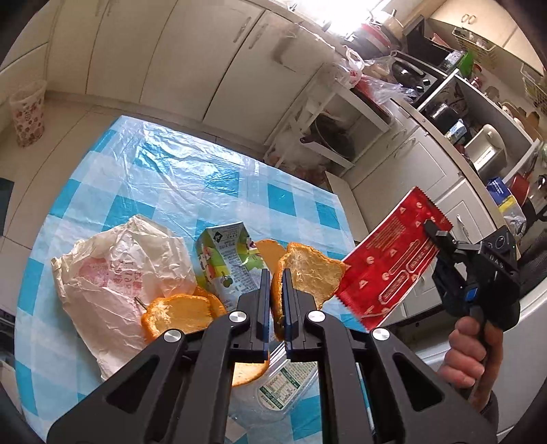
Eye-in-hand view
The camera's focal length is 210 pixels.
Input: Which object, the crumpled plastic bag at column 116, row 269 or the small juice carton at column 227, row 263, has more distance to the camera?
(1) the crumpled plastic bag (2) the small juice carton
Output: (2) the small juice carton
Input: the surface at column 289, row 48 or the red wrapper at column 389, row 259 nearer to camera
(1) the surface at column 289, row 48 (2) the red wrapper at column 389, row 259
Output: (2) the red wrapper at column 389, row 259
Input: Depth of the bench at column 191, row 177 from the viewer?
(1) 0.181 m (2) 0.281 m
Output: (2) 0.281 m
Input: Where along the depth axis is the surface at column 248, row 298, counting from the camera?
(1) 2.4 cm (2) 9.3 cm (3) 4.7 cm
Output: (2) 9.3 cm
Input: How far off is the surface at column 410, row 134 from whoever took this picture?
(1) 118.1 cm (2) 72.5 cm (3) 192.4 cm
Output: (2) 72.5 cm
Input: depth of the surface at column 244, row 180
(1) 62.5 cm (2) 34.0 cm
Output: (2) 34.0 cm
